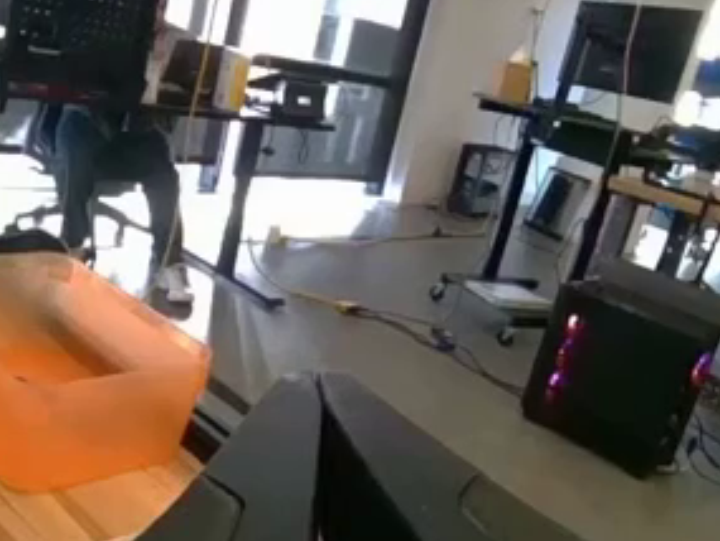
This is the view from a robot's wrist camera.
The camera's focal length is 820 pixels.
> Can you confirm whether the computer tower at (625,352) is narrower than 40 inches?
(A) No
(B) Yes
(B)
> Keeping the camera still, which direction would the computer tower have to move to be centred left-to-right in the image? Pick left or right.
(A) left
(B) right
(A)
